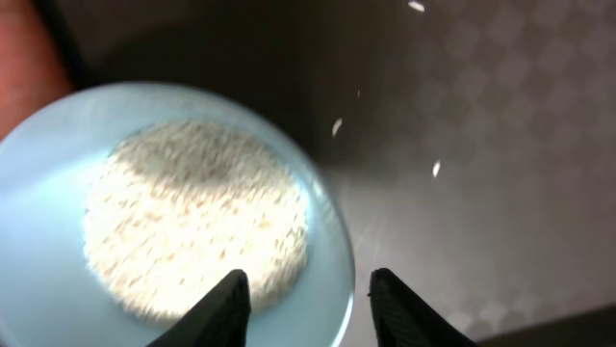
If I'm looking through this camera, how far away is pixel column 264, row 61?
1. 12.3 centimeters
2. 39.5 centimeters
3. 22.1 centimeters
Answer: 1
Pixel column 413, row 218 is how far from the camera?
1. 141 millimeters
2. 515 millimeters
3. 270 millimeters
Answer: 1
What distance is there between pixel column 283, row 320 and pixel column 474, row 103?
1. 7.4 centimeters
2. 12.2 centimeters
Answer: 2
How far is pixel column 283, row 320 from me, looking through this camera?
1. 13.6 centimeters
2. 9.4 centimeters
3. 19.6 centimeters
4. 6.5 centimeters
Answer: 1
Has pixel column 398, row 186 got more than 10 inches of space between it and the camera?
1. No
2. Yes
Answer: 1
